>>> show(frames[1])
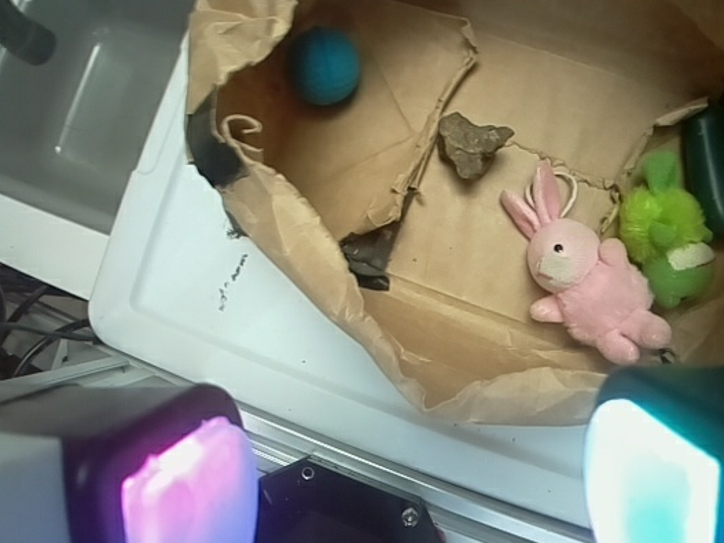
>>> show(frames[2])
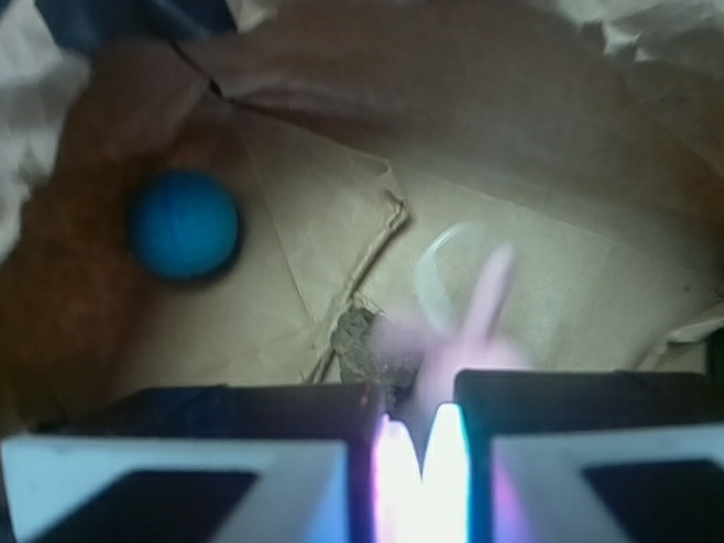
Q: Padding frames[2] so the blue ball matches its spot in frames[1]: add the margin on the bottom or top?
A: bottom
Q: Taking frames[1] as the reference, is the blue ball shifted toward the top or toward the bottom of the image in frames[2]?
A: toward the bottom
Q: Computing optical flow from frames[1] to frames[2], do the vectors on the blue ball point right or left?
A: left
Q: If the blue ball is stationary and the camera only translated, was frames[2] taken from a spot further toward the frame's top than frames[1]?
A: yes
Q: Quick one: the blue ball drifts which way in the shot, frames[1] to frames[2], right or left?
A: left
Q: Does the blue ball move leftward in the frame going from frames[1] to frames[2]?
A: yes
